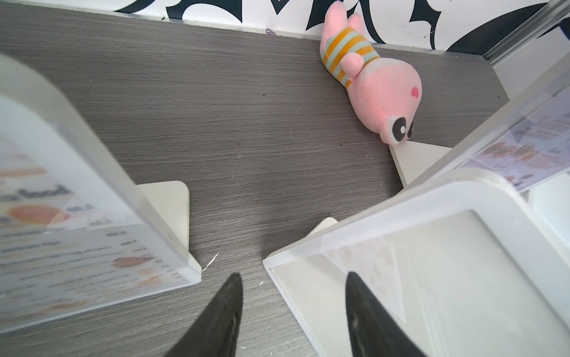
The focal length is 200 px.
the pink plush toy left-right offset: Right 0.120 m.
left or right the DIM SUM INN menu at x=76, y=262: Left.
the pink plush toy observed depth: 0.265 m.
